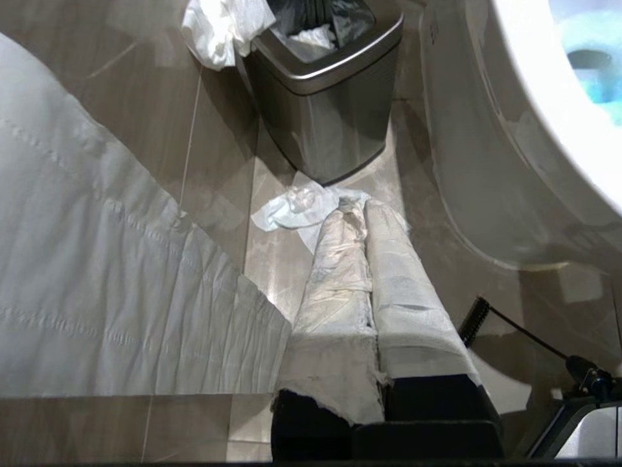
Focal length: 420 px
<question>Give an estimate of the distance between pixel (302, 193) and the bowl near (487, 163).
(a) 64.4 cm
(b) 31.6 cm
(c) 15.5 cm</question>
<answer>b</answer>
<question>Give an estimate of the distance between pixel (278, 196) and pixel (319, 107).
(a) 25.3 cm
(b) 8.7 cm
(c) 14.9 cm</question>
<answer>a</answer>
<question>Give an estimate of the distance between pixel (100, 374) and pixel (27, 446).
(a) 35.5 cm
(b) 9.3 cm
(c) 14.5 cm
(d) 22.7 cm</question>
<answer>c</answer>
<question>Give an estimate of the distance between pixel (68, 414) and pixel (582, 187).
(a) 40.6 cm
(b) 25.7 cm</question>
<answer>a</answer>
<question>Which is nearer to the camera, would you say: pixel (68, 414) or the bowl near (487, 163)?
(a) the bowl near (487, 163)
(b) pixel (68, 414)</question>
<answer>b</answer>
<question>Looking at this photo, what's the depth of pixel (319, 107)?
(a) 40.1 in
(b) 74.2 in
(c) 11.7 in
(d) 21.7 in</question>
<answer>d</answer>
